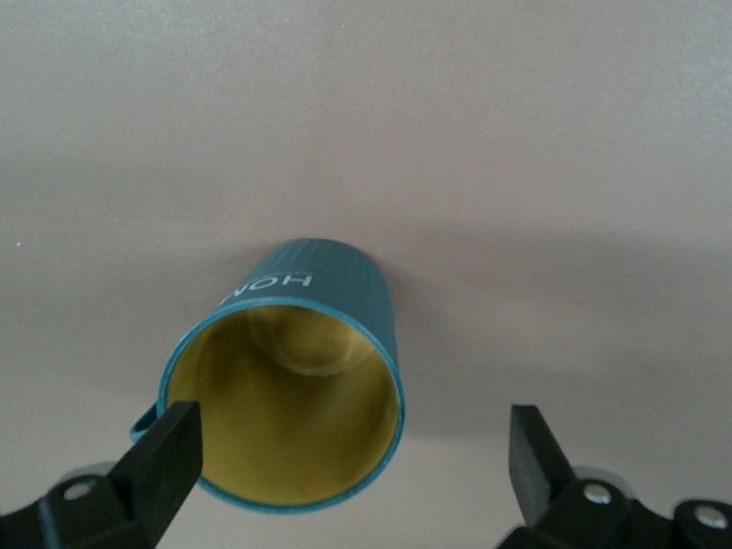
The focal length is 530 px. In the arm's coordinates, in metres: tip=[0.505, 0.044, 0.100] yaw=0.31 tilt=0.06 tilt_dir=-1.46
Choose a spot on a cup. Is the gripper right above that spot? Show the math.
Cup: at (290, 385)
Going straight down, the gripper lands at: (374, 306)
Offset right in the picture ≈ -0.042 m
Offset up in the picture ≈ -0.037 m
Picture right, in the arm's axes = (cos(yaw), sin(yaw)) = (cos(0.31), sin(0.31)) = (0.952, 0.305)
Picture up, in the arm's axes = (-sin(yaw), cos(yaw)) = (-0.305, 0.952)
Move = offset right × picture right + offset up × picture up = -0.042 × (0.952, 0.305) + (-0.037) × (-0.305, 0.952) = (-0.029, -0.048) m
Goal = tip + move = (0.505, 0.044) + (-0.029, -0.048) = (0.476, -0.004) m
Length of the move = √((-0.029)² + (-0.048)²) = 0.056 m
Lined up (within 0.02 m)? 0.056 ≥ 0.02, so no
